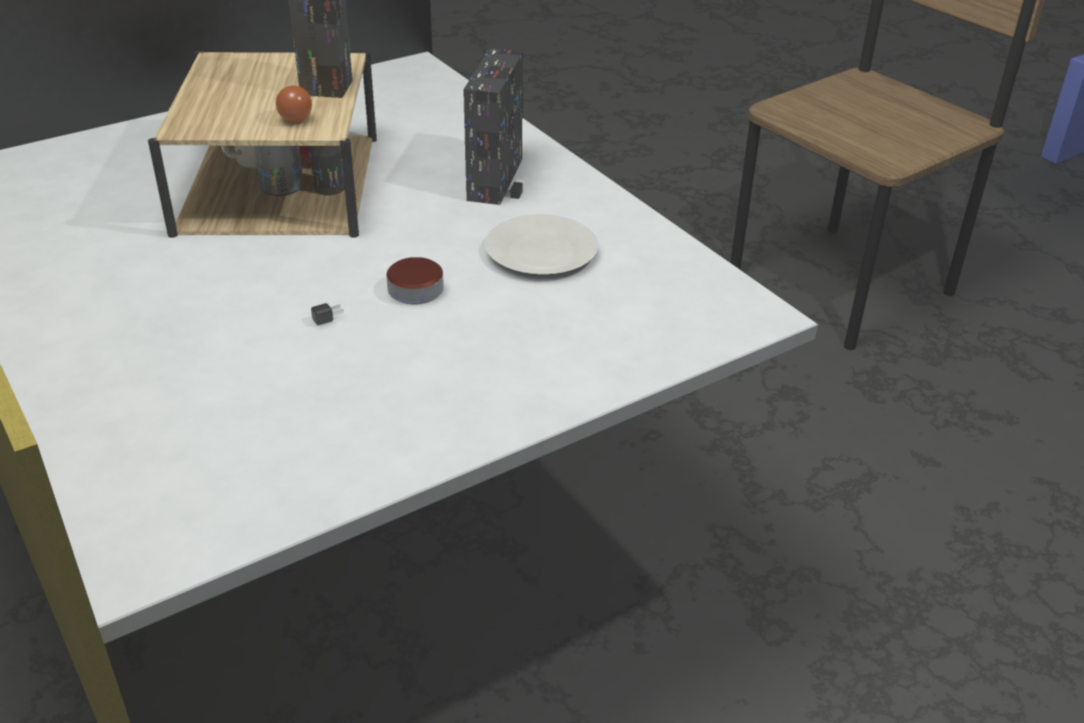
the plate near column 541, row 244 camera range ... 1.85 m
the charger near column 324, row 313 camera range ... 1.66 m
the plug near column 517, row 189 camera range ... 1.96 m
